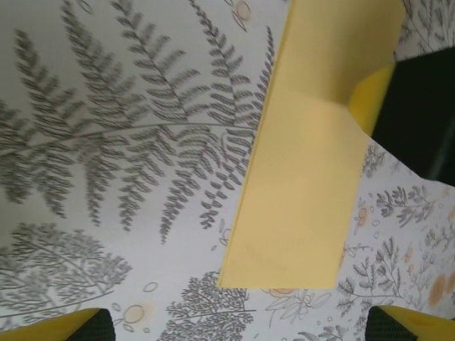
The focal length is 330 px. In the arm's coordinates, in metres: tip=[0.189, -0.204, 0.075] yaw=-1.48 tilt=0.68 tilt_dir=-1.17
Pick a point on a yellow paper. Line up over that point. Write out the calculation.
Yellow paper: pixel (302, 180)
Going straight down, the gripper lands at: (148, 251)
Gap right in the picture ≈ 0.094 m
Gap up in the picture ≈ 0.020 m
Picture right, in the arm's axes = (cos(yaw), sin(yaw)) = (cos(-1.48), sin(-1.48)) = (0.091, -0.996)
Picture up, in the arm's axes = (-sin(yaw), cos(yaw)) = (0.996, 0.091)
Move = gap right × picture right + gap up × picture up = 0.094 × (0.091, -0.996) + 0.020 × (0.996, 0.091) = (0.028, -0.092) m
Goal = tip + move = (0.189, -0.204) + (0.028, -0.092) = (0.217, -0.296) m
Distance to move = √(0.028² + (-0.092)²) = 0.096 m
Lined up before the move (within 0.02 m)? 0.096 ≥ 0.02, so no
